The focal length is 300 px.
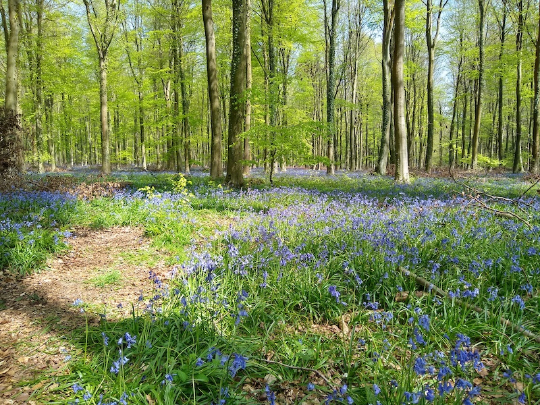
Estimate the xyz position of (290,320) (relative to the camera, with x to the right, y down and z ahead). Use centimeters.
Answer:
(21, 121, 309)

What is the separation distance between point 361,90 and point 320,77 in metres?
5.27

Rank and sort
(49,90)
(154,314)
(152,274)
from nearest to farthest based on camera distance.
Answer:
1. (154,314)
2. (152,274)
3. (49,90)

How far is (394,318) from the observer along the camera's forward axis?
9.64 feet

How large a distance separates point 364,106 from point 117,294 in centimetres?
3779

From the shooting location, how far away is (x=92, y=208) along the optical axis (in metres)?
7.59

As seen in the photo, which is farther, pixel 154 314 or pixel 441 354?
pixel 154 314

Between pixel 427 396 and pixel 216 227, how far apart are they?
5.20m

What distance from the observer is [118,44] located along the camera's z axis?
76.5 ft

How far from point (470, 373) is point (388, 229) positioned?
2.85 m

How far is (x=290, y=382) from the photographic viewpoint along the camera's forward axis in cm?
228

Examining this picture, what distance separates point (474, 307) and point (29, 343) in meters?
4.25

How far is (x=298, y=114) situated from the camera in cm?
2283

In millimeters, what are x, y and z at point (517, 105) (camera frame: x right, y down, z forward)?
(15486, -6063, 18750)

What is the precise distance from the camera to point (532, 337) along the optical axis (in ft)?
7.88

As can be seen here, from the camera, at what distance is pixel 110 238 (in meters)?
6.14

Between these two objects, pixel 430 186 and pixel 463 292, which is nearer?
pixel 463 292

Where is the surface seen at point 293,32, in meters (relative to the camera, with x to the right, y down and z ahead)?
(1.37, -10.00, 17.64)

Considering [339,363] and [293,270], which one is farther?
[293,270]

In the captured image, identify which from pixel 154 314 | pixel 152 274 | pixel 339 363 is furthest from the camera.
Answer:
pixel 152 274

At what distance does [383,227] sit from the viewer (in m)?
5.12

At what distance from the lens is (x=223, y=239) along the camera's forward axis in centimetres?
528

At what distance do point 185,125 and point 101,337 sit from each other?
63.8ft
